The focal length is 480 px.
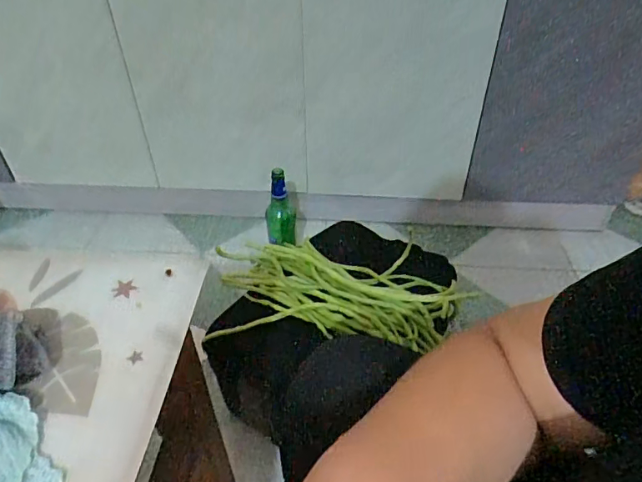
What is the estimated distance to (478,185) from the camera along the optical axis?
112.4 centimetres

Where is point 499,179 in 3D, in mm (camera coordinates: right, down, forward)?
(412, -141, 1105)

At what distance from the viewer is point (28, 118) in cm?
114.2

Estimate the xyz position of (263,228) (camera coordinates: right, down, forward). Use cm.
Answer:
(-15.4, -3.2, 127.8)

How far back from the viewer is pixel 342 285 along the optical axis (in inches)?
29.17

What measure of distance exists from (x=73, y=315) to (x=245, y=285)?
426 millimetres

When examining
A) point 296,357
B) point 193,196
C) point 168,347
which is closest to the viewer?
point 168,347

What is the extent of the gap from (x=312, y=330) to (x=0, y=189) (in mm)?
1124

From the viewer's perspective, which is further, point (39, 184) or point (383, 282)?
point (39, 184)

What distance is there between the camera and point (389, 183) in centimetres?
113.7

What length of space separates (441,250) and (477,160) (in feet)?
0.88

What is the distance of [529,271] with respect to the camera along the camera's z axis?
3.697ft

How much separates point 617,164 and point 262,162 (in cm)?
84.1

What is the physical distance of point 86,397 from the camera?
1.051 feet

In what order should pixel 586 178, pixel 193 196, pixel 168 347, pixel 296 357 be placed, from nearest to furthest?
pixel 168 347 → pixel 296 357 → pixel 586 178 → pixel 193 196

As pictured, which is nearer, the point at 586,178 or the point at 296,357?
the point at 296,357

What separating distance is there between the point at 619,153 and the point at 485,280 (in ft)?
1.42

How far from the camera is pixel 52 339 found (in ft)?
1.15

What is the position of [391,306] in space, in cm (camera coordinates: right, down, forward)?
(10.4, 9.7, 71.1)

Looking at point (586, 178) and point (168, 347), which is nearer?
point (168, 347)

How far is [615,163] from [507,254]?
1.086ft

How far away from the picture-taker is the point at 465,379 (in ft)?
1.02

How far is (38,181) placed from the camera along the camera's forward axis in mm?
1307
